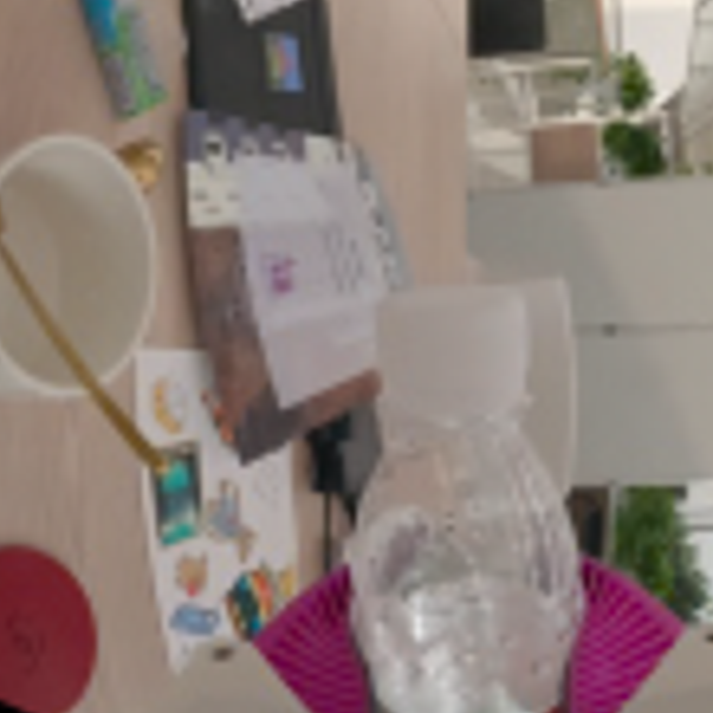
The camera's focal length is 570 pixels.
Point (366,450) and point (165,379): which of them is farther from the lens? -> Point (366,450)
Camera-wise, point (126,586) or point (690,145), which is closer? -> Point (126,586)
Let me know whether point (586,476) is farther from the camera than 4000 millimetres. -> No
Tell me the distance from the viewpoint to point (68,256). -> 204 millimetres
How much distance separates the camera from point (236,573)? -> 338 millimetres
